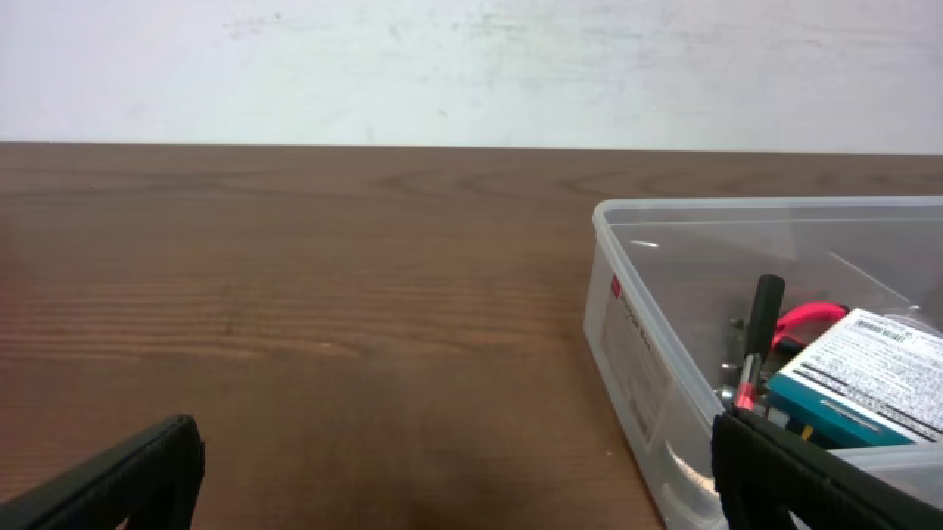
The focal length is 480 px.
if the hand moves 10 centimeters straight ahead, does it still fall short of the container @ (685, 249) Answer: Yes.
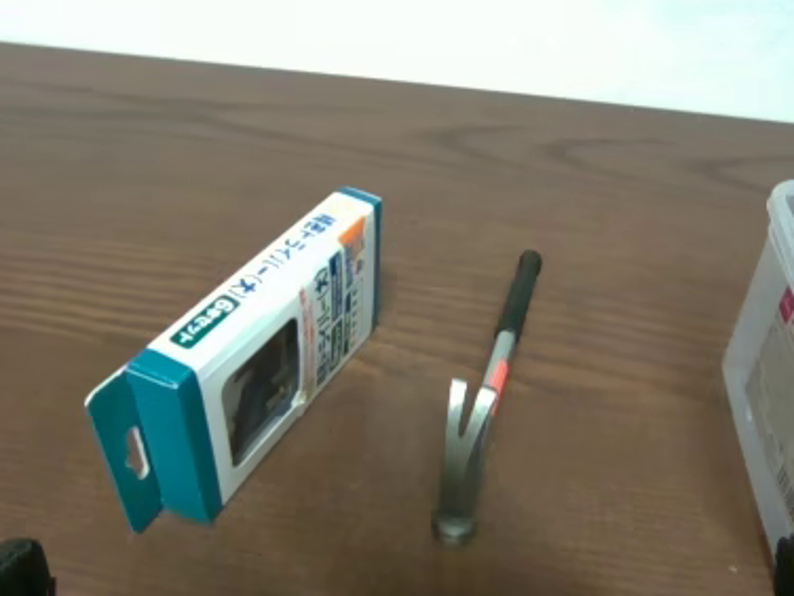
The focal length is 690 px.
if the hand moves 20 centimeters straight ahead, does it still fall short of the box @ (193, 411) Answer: No.
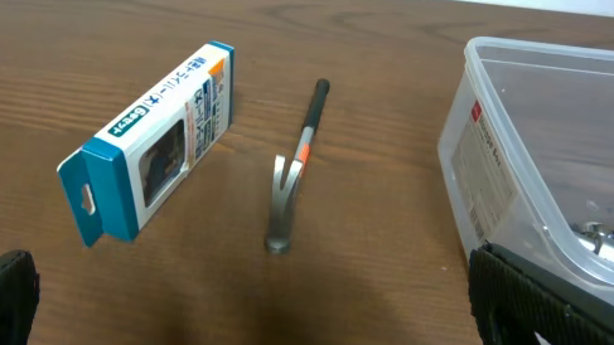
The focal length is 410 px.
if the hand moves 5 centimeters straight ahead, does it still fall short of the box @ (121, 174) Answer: Yes.
